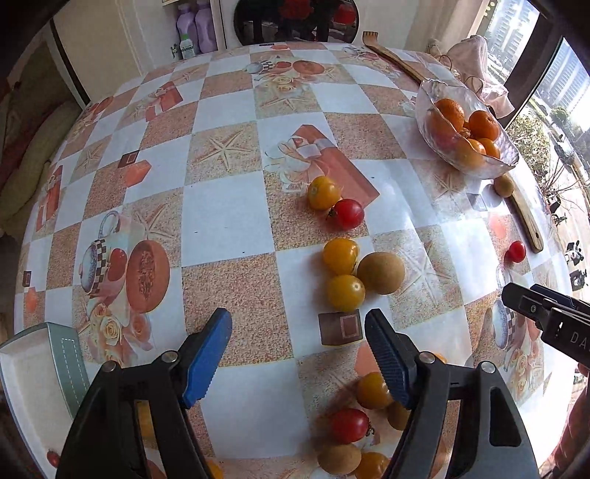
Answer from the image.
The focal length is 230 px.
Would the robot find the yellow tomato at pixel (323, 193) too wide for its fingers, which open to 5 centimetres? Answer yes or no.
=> No
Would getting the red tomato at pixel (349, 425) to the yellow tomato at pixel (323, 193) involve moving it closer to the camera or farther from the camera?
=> Farther
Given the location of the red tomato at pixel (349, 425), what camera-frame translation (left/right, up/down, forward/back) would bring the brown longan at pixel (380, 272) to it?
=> Left: 1.9 centimetres / down: 8.0 centimetres / back: 2.8 centimetres
